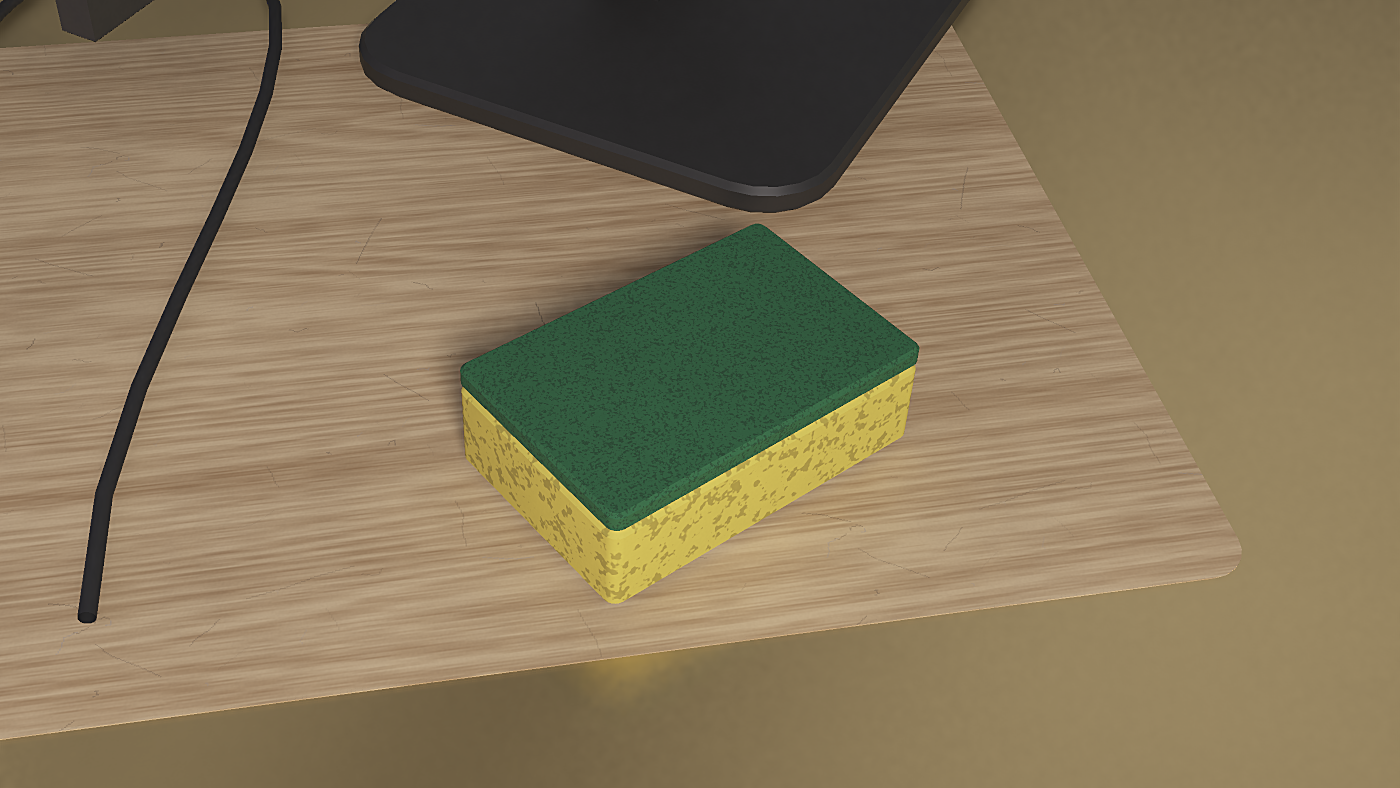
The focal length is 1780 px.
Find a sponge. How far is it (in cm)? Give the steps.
Pixel: (685, 407)
Edge pixels: (510, 502), (857, 297)
Apparent span = sqrt((857 - 510)^2 + (502 - 297)^2) = 403 px
Physical span ≈ 10.6 cm
Depth = focal length * physical span / apparent span = 1780 * 10.6 / 403 = 46.8 cm
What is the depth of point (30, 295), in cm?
50.5
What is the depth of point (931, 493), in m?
0.466
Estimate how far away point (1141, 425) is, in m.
0.489
